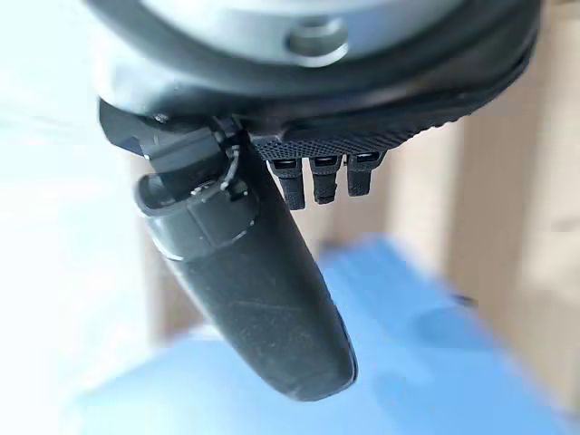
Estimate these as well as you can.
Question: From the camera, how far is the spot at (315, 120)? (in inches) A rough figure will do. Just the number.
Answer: 2

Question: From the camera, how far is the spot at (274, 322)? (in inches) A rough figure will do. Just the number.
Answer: 3

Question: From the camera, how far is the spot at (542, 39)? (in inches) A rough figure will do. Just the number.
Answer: 20

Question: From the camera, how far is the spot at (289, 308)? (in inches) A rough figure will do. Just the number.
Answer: 3

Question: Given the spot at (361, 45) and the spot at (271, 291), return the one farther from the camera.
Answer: spot at (271, 291)

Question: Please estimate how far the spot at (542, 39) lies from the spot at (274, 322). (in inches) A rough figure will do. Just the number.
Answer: 30

